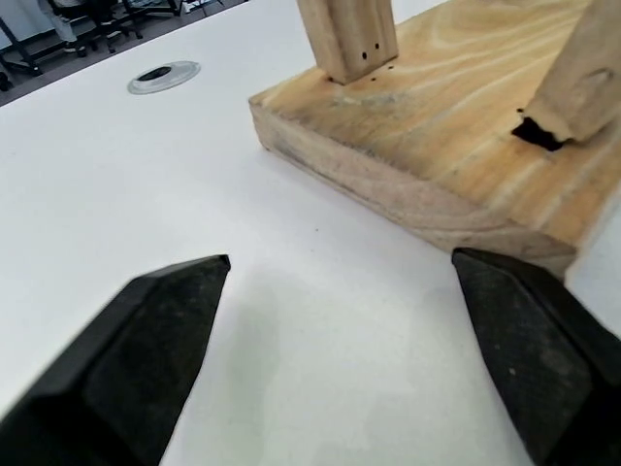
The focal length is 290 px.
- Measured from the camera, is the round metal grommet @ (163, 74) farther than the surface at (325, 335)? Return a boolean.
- true
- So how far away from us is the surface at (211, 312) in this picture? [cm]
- 8.5 centimeters
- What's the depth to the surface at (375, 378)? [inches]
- 3.5 inches
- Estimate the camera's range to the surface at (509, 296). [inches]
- 2.6 inches
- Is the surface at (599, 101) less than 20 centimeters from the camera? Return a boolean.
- true
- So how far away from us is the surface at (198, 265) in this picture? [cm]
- 8.2 centimeters
